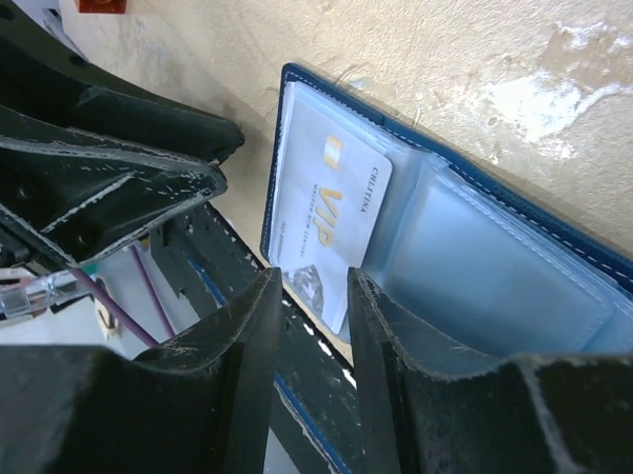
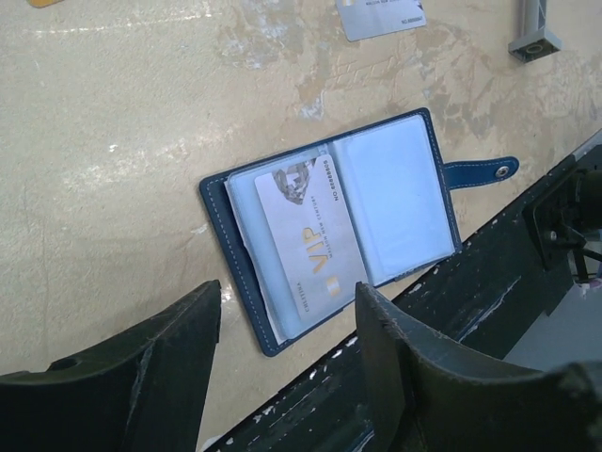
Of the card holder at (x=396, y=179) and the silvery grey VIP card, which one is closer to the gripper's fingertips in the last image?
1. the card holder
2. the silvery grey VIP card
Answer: 1
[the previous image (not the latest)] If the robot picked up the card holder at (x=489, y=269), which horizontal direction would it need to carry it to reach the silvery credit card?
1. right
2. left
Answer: 2
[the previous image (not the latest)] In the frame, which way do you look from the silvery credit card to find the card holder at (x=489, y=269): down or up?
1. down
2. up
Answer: 1
